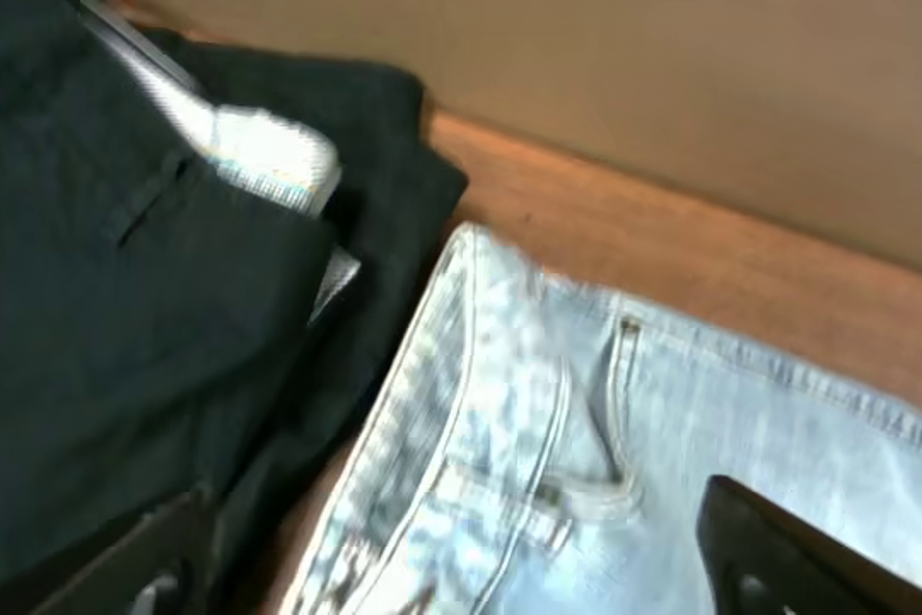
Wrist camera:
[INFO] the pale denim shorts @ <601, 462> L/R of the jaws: right
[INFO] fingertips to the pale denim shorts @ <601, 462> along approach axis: 4.6 inches
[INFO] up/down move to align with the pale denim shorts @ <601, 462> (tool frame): 3.7 inches down
